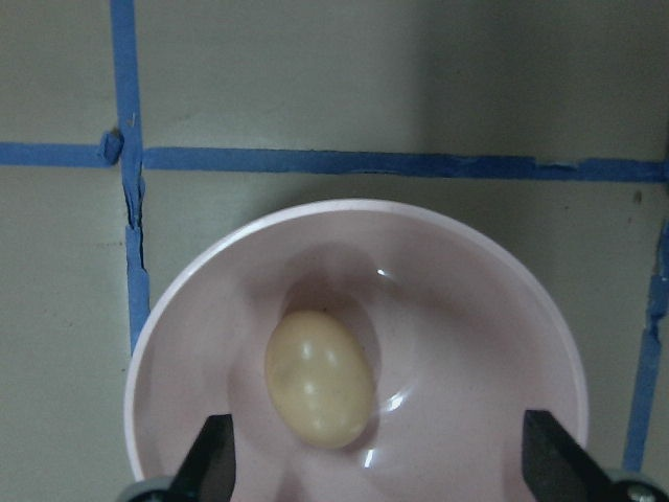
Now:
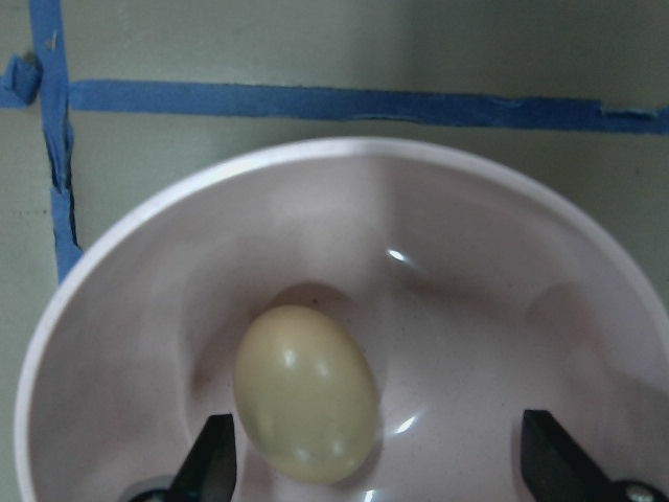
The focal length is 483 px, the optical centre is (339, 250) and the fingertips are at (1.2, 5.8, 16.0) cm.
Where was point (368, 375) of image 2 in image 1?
[367, 367]
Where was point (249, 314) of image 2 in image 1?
[275, 320]
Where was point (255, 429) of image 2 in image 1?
[281, 405]
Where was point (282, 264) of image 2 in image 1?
[300, 280]
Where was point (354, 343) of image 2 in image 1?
[356, 343]
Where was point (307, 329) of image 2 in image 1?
[321, 331]
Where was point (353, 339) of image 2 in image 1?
[355, 339]
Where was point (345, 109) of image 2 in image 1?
[346, 166]
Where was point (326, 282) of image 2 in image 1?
[333, 294]
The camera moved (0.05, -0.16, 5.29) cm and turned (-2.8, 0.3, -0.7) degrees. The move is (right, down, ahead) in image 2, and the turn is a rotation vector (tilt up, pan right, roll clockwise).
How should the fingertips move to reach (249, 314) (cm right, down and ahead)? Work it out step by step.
Same point in image 1: (275, 320)
Lens distortion: small
With the camera's turn undone = (275, 320) rotated by (2.8, -0.3, 0.7) degrees = (272, 295)
Parallax in x = 272 − 249 = 23 px
Pixels from centre = 272 − 339 = -67 px
Depth = (focal length × move right − pixels from centre × move ahead) ÷ parallax = (483 × 0.05 − (-67) × 5.29) ÷ 23 = (24.15 − (-354.43)) ÷ 23 = 378.58 ÷ 23 = 16.5 cm
Right of the camera = (x − centre x) × depth ÷ focal length = (249 − 339) × 16.5 ÷ 483 = -3.1 cm
Down from the camera = (y − centre y) × depth ÷ focal length = (314 − 250) × 16.5 ÷ 483 = 2.2 cm
Offset = (right, down, depth) − fingertips = (-3.1, 2.2, 16.5) − (1.2, 5.8, 16.0) = (-4.3, -3.6, 0.5) cm
Would the fingertips close on that exact spot? no
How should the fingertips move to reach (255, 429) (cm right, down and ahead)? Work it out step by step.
Same point in image 1: (281, 405)
Lens distortion: small
With the camera's turn undone = (281, 405) rotated by (2.8, -0.3, 0.7) degrees = (278, 379)
Parallax in y = 379 − 429 = -50 px
Pixels from centre = 379 − 250 = 129 px
Depth = (focal length × move down − pixels from centre × move ahead) ÷ parallax = (483 × (-0.16) − 129 × 5.29) ÷ (-50) = (-77.28 − 682.41) ÷ (-50) = -759.69 ÷ (-50) = 15.2 cm
Right of the camera = (x − centre x) × depth ÷ focal length = (255 − 339) × 15.2 ÷ 483 = -2.6 cm
Down from the camera = (y − centre y) × depth ÷ focal length = (429 − 250) × 15.2 ÷ 483 = 5.6 cm
Offset = (right, down, depth) − fingertips = (-2.6, 5.6, 15.2) − (1.2, 5.8, 16.0) = (-3.8, -0.2, -0.8) cm
Would the fingertips close on that exact spot? maybe
